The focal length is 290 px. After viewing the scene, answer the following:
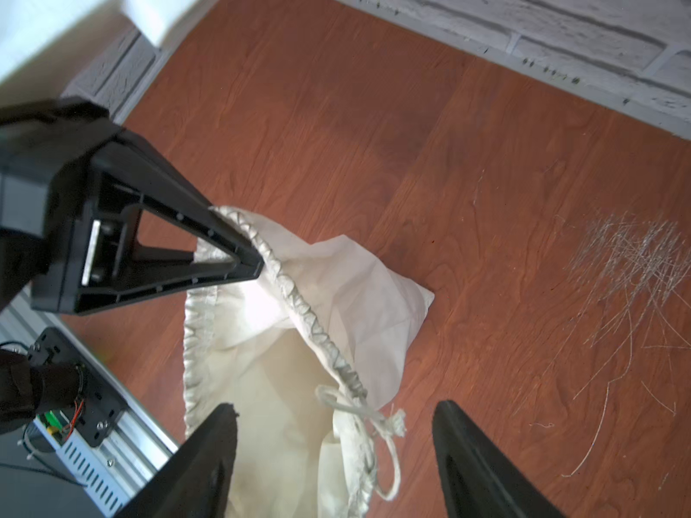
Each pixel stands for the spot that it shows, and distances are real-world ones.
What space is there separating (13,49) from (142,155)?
0.042 meters

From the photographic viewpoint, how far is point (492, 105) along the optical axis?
0.442m

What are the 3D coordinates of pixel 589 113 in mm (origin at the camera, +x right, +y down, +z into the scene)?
(347, -193, 420)

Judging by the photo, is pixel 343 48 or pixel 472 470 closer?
pixel 472 470

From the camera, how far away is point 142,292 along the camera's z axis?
0.126m

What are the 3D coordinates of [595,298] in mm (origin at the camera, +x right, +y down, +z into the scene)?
(313, 46, 374)

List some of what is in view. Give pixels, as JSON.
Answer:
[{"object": "knotted cord", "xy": [368, 415]}]

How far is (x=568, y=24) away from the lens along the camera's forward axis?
15.49 inches

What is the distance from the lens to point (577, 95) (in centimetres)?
43.0

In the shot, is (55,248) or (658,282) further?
(658,282)

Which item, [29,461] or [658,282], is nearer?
[658,282]

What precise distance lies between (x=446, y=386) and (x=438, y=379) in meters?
0.012

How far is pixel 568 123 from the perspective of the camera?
0.421 metres

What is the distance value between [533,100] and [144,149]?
0.511 m

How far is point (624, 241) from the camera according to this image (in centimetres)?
38.3

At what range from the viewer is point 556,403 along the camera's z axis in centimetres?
35.9

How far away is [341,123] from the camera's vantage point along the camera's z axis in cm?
47.2

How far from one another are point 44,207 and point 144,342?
0.457m
